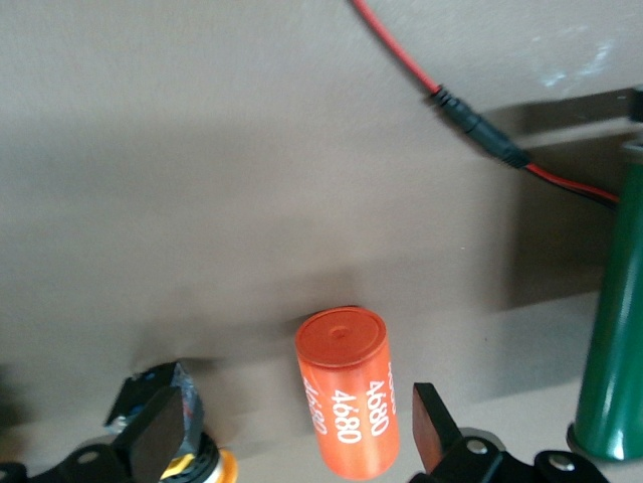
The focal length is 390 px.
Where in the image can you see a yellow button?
(179, 466)

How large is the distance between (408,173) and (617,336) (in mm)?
116

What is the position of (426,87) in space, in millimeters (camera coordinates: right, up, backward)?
(46, 71, -174)

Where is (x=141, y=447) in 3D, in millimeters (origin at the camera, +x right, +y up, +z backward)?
(-55, -60, -116)

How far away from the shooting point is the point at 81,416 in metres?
0.214

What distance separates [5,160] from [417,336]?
0.218 metres

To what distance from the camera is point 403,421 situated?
0.840 feet

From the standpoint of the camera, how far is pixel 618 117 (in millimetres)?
193

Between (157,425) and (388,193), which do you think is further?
(388,193)

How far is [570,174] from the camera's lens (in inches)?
7.94

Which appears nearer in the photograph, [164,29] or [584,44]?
[164,29]

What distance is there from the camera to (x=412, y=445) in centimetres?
26.7

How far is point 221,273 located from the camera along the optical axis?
0.194m

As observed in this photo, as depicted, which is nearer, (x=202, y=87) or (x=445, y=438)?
(x=445, y=438)

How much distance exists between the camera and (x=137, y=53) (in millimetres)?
151

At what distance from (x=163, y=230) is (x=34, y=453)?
6.17 inches

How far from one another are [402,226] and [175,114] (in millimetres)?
118

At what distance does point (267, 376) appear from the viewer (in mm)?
225
